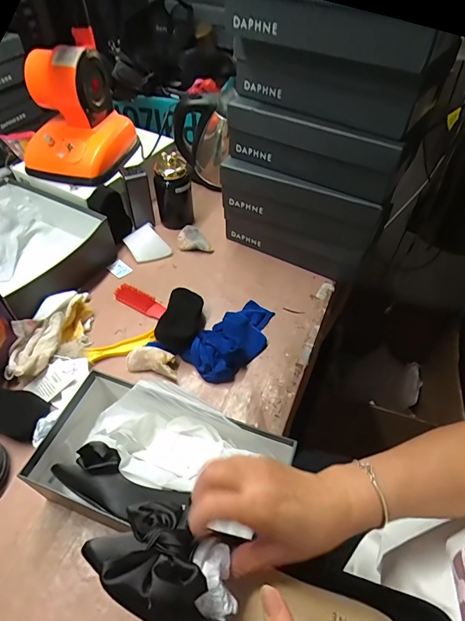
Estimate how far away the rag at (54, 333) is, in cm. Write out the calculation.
Edges: (87, 293), (8, 381)
Actual span ≈ 20.0 cm
Span in pixels = √((87 - 8)² + (381 - 293)²) = 118 px
Focal length ≈ 390 px
Depth = focal length × actual span / span in pixels = 390 × 20.0 / 118 = 66.1 cm
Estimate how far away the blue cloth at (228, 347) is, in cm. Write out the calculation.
Edges: (203, 379), (273, 312)
Actual span ≈ 16.8 cm
Span in pixels = √((273 - 203)² + (379 - 312)²) = 97 px
Depth = focal length × actual span / span in pixels = 390 × 16.8 / 97 = 67.5 cm
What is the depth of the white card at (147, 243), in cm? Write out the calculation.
Edges: (144, 224), (166, 258)
Actual span ≈ 8.5 cm
Span in pixels = √((166 - 144)² + (258 - 224)²) = 40 px
Depth = focal length × actual span / span in pixels = 390 × 8.5 / 40 = 82.9 cm
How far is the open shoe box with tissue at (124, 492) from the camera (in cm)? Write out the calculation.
Edges: (78, 389), (289, 463)
Actual span ≈ 28.7 cm
Span in pixels = √((289 - 78)² + (463 - 389)²) = 224 px
Depth = focal length × actual span / span in pixels = 390 × 28.7 / 224 = 50.0 cm
